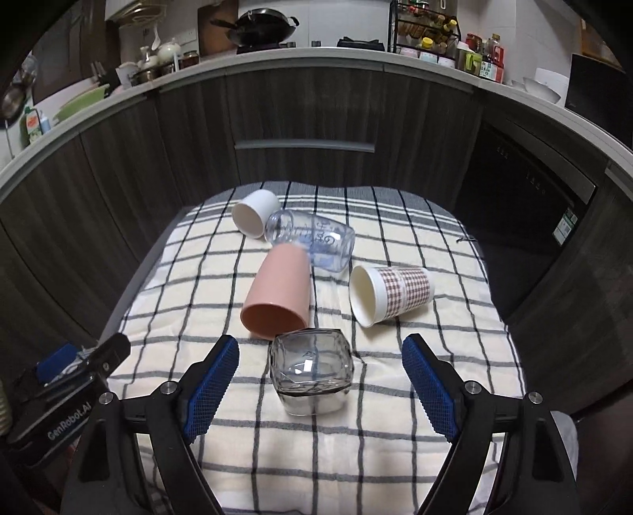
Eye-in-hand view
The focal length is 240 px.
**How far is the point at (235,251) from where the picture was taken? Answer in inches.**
15.0 in

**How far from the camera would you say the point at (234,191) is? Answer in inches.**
20.2 in

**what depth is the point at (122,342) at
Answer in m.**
0.123 m

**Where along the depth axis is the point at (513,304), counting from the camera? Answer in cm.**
53.4 cm

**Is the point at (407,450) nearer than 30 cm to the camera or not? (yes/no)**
yes

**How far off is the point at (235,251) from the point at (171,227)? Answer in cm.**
98.6 cm

